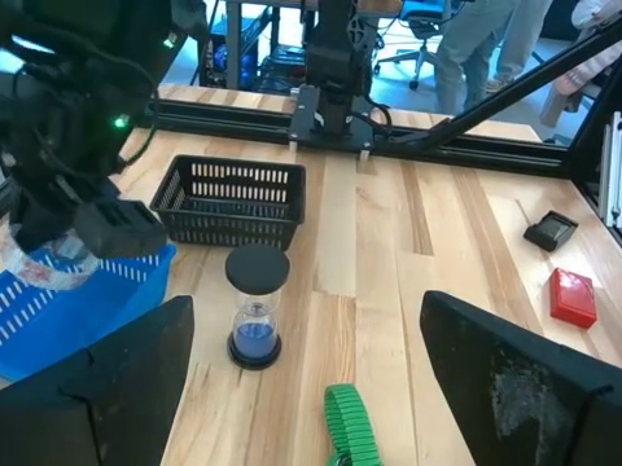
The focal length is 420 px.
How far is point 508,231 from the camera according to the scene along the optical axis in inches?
21.04

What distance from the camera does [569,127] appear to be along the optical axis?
7.780 feet

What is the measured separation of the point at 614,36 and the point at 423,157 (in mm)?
254

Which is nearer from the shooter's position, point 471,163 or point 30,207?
point 30,207

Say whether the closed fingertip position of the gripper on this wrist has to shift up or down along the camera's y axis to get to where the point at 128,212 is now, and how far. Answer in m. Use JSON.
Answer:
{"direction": "up", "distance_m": 0.033}

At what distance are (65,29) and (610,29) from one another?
59.1 centimetres

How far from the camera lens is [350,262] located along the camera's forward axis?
457 mm

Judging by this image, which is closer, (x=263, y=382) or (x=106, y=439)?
(x=106, y=439)

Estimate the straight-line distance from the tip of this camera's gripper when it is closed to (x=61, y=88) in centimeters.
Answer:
21.3

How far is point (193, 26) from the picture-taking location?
0.854 feet

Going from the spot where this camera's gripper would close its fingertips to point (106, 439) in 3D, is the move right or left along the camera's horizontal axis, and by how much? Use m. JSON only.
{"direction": "left", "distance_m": 0.031}

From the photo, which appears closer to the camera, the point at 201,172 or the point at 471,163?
the point at 201,172

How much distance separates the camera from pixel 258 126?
65.5cm

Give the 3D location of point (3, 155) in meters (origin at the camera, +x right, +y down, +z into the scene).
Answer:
(-0.171, -0.043, 0.218)

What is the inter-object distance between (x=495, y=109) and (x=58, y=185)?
1.794 ft

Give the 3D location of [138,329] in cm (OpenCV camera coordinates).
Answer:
(-3.4, 1.9, 7.9)

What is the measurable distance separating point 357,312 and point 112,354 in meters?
0.347

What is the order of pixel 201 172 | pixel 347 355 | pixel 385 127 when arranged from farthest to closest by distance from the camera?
pixel 385 127, pixel 201 172, pixel 347 355

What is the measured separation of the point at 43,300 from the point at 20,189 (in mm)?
126

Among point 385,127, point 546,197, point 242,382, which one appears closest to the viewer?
point 242,382

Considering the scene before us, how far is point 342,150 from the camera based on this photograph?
2.076 ft

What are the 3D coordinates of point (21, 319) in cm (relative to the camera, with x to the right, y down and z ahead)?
(-24.6, 7.3, 33.4)

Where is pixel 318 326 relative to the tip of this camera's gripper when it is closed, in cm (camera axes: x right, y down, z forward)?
(0.5, 6.6, 27.5)

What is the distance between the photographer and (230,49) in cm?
198.6

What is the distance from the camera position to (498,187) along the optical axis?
613mm

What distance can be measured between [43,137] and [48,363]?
191 millimetres

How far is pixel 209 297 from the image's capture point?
0.396m
